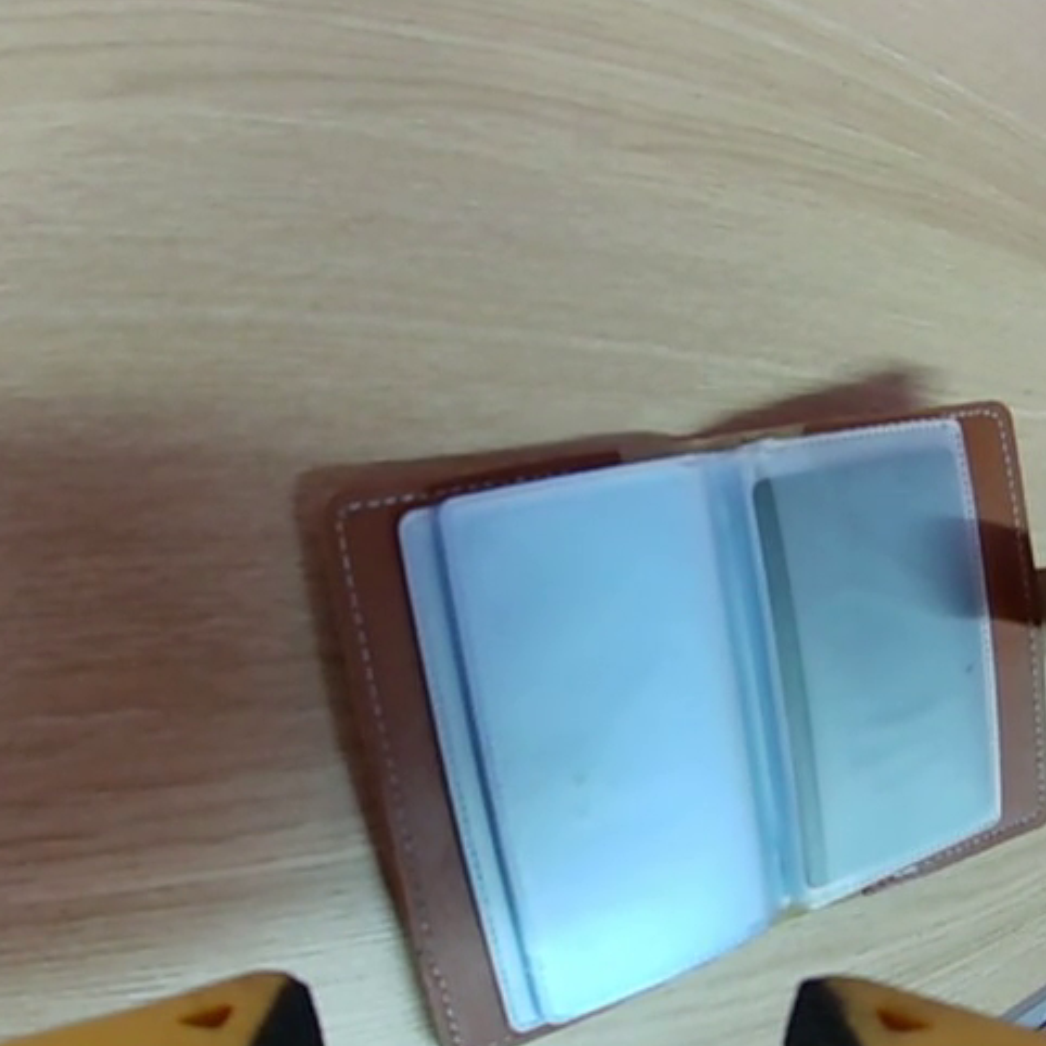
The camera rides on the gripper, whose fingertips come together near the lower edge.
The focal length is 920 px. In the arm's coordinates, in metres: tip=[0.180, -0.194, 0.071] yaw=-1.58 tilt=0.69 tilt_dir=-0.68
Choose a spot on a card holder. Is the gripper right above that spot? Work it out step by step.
Card holder: at (756, 656)
Going straight down, the gripper lands at: (377, 870)
Error right in the picture ≈ 0.073 m
Error up in the picture ≈ 0.036 m
Picture right, in the arm's axes = (cos(yaw), sin(yaw)) = (cos(-1.58), sin(-1.58)) = (-0.009, -1.000)
Picture up, in the arm's axes = (-sin(yaw), cos(yaw)) = (1.000, -0.009)
Move = error right × picture right + error up × picture up = 0.073 × (-0.009, -1.000) + 0.036 × (1.000, -0.009) = (0.035, -0.073) m
Goal = tip + move = (0.180, -0.194) + (0.035, -0.073) = (0.215, -0.267) m
Distance to move = √(0.035² + (-0.073)²) = 0.081 m
Lined up (within 0.02 m)? 0.081 ≥ 0.02, so no
